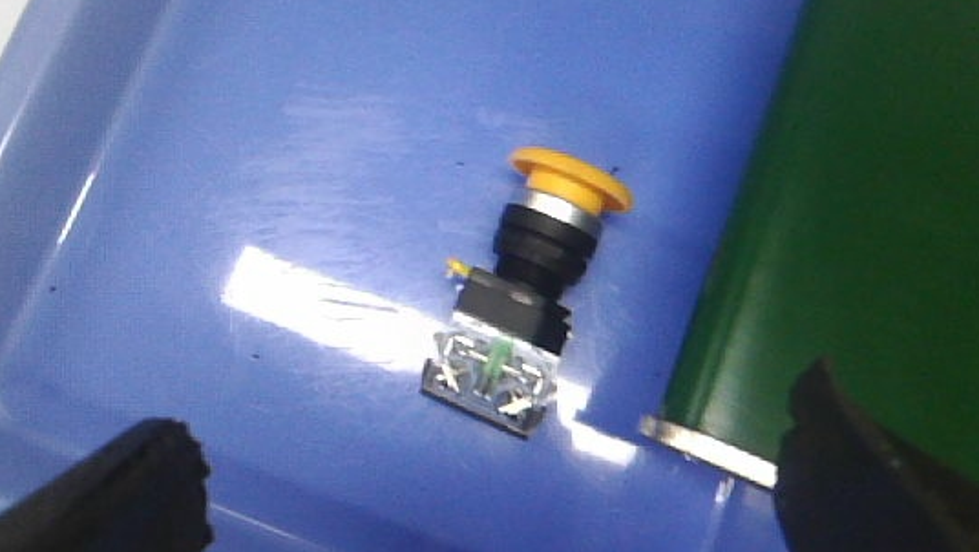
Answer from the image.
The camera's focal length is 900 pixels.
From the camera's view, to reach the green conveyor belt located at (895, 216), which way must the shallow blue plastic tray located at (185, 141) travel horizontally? right
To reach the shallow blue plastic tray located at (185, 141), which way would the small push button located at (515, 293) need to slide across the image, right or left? left
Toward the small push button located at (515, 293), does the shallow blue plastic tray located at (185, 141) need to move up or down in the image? down
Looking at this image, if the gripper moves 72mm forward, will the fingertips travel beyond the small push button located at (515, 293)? nope
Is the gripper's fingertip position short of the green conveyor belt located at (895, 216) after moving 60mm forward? yep
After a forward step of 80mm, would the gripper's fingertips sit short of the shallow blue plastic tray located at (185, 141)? yep
